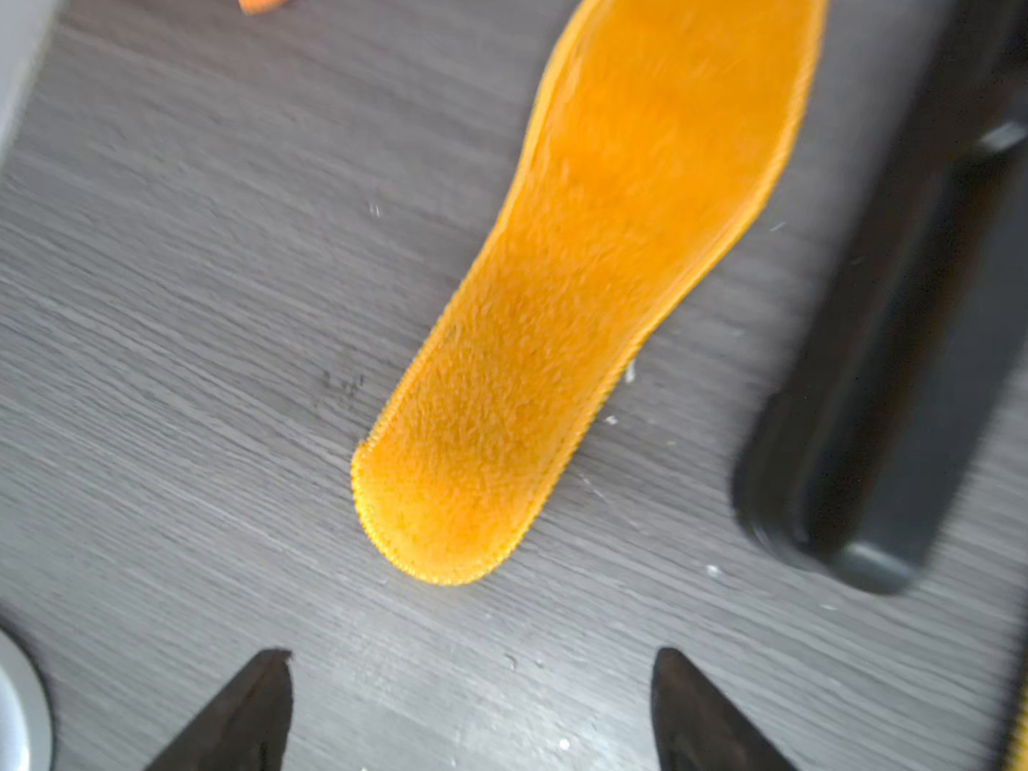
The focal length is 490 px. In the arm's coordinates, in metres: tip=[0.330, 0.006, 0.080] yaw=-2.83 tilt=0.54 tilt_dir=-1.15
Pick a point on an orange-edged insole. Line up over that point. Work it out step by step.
Orange-edged insole: pixel (679, 70)
Where the gripper would land: (472, 582)
Gap right in the image: about 0.066 m
Gap up in the image: about 0.153 m
Image right, in the arm's axes = (cos(yaw), sin(yaw)) = (cos(-2.83), sin(-2.83)) = (-0.952, -0.307)
Image up, in the arm's axes = (-sin(yaw), cos(yaw)) = (0.307, -0.952)
Move = gap right * image right + gap up * image up = 0.066 * (-0.952, -0.307) + 0.153 * (0.307, -0.952) = (-0.016, -0.166) m
Goal = tip + move = (0.330, 0.006) + (-0.016, -0.166) = (0.314, -0.160) m
Length of the move = sqrt((-0.016)^2 + (-0.166)^2) = 0.167 m
Already lined up (within 0.02 m)? 0.167 >= 0.02, so no
